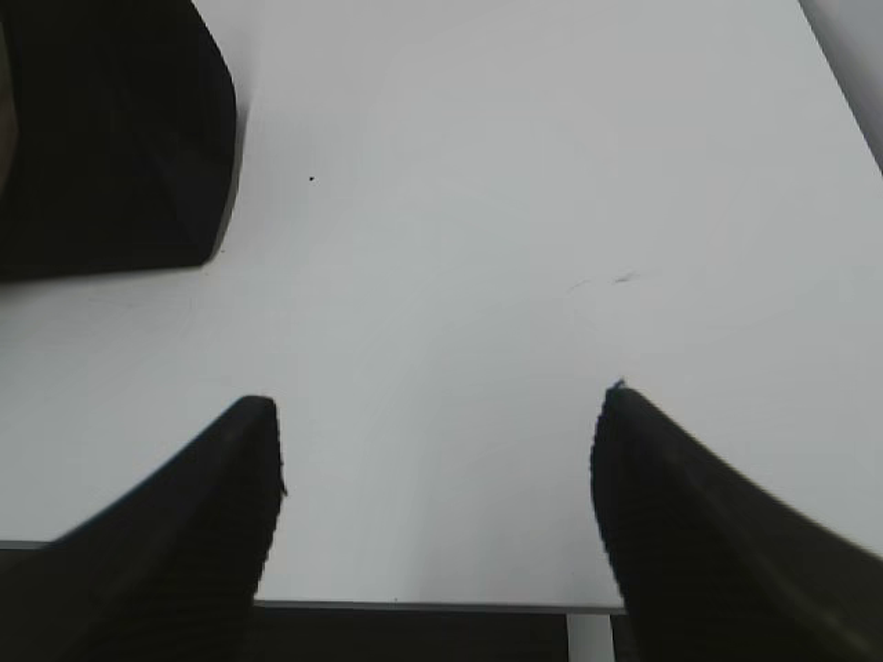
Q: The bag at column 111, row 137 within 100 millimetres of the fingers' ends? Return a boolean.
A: false
